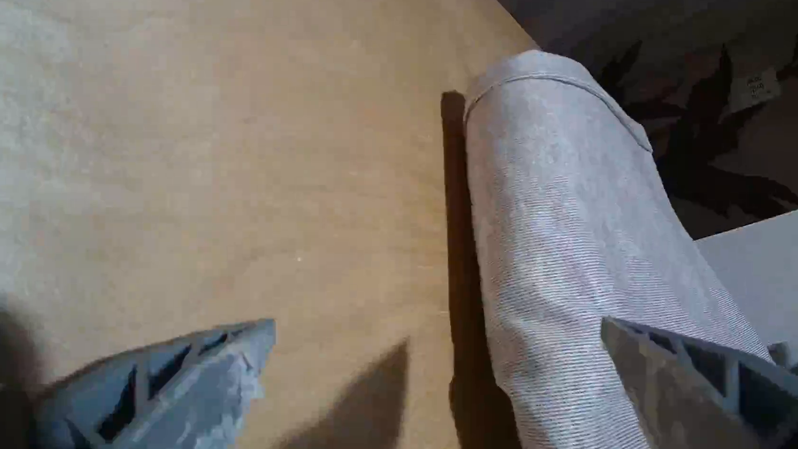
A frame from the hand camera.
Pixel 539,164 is 0.052m above the table.
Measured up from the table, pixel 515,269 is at 0.039m.
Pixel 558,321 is 0.050m above the table.
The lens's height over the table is 0.120m.
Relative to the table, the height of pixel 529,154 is 0.049m.
